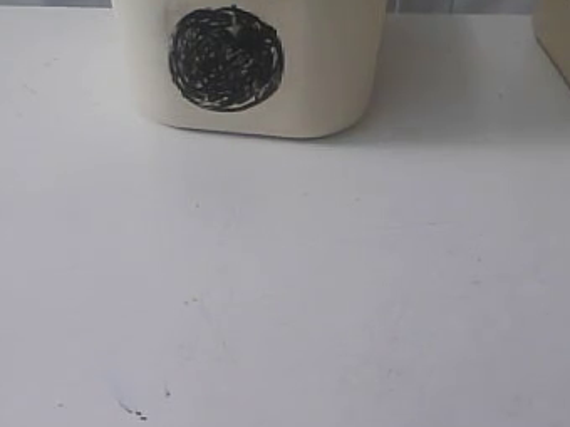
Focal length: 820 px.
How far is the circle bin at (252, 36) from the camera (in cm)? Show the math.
Physical size ≈ 14.7 cm
Opposite edges: (124, 38), (379, 38)
Size in the image = 379 − 124 = 255 px
Distance = focal length × physical size ÷ size in the image = 820 × 14.7 ÷ 255 = 47.3 cm
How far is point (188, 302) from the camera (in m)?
0.385
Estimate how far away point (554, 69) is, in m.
0.596
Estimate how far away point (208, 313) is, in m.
0.378
